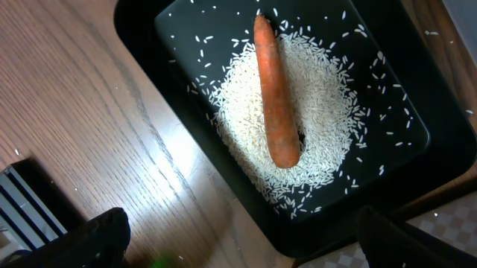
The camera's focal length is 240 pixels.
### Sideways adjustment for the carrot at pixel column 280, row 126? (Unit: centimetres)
right: 3.5 centimetres

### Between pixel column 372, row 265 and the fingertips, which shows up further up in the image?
the fingertips

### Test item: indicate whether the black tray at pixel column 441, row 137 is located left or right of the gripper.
right

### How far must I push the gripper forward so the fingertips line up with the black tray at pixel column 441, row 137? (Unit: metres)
about 0.120 metres

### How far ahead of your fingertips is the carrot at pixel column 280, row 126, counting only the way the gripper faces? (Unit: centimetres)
about 11.8 centimetres

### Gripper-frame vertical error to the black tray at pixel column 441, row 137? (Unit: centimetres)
down: 2.4 centimetres

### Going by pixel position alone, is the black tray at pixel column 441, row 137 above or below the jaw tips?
above

